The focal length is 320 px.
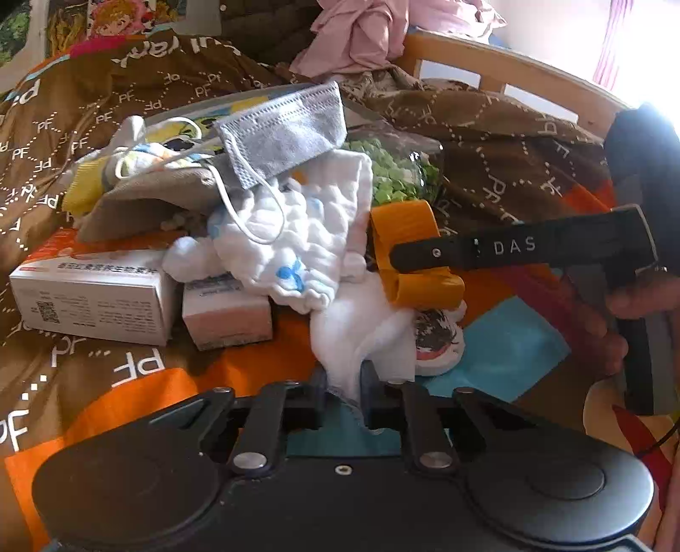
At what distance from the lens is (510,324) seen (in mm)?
194

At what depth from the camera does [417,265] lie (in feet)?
0.552

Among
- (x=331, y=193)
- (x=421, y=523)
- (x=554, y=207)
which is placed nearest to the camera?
(x=421, y=523)

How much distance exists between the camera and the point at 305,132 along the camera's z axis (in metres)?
0.183

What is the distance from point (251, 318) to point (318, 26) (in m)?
0.712

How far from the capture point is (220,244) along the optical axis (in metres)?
0.169

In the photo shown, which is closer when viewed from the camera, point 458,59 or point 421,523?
point 421,523

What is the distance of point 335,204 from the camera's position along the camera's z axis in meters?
0.206

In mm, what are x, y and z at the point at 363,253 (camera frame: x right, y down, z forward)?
(13, -27, 218)

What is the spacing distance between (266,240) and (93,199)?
0.144 meters

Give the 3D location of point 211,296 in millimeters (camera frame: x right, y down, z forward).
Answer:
(-78, 2, 175)

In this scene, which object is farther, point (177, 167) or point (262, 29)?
point (262, 29)

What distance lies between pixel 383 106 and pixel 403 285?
0.381 metres

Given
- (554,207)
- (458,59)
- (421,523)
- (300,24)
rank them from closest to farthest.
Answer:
(421,523), (554,207), (458,59), (300,24)

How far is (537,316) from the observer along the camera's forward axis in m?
0.203

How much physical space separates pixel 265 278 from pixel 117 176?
121mm

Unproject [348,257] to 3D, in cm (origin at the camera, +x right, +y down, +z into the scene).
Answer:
(0.3, -2.3, 20.6)

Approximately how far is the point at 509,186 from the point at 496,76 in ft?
1.004

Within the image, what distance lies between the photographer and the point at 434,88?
0.398m

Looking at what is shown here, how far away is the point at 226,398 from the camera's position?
0.088 metres

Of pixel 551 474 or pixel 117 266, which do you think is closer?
pixel 551 474

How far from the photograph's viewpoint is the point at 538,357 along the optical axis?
17.2cm

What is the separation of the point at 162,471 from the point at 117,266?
156mm
